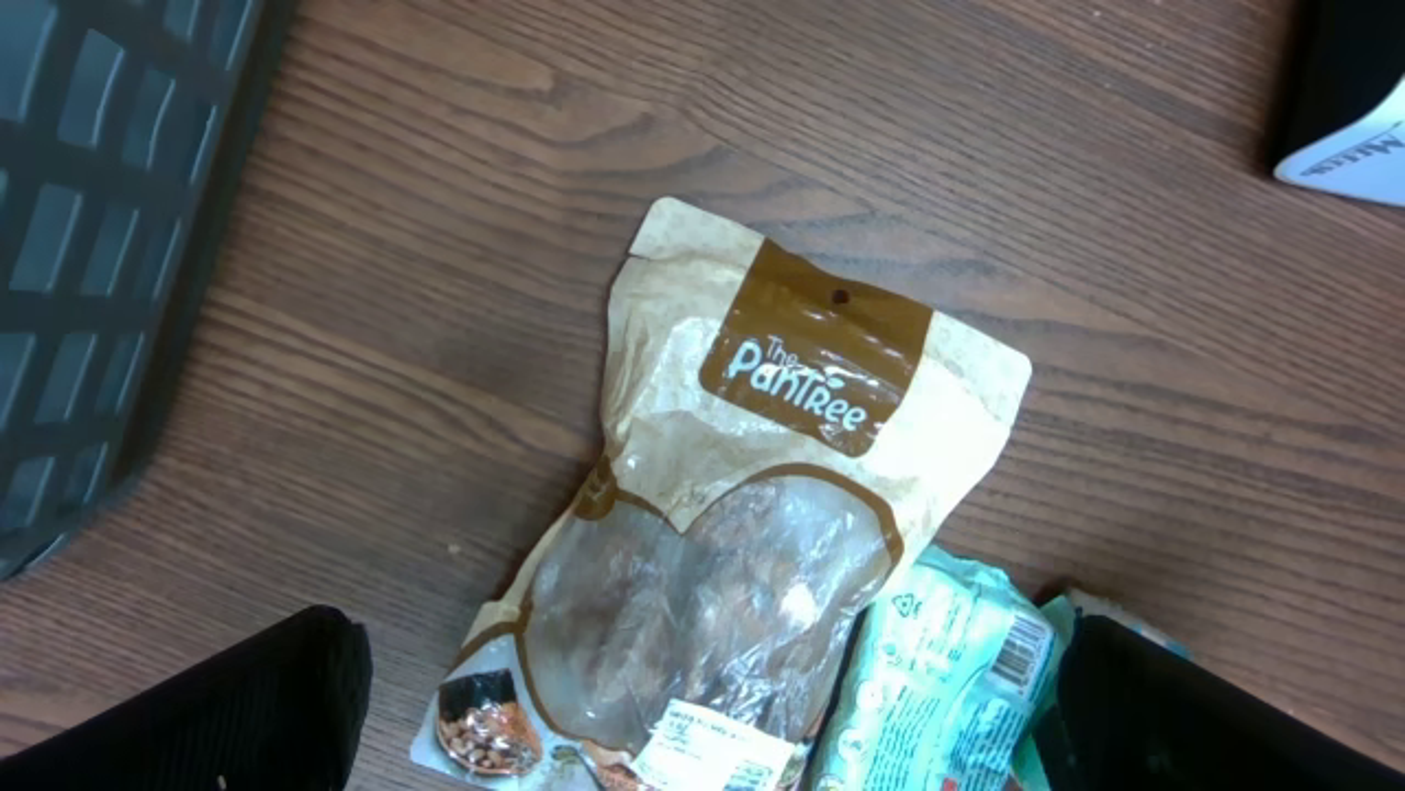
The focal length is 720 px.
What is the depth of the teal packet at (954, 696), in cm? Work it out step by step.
Physical span ≈ 7.3 cm
Endpoints: (851, 659), (1029, 723)
Span in pixels = √((1029 − 851)² + (723 − 659)²) = 189 px
Distance from the camera = focal length × physical span ÷ span in pixels = 720 × 7.3 ÷ 189 = 27.8 cm
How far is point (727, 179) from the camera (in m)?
0.275
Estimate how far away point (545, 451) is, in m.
0.275
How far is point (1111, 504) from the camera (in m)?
0.295
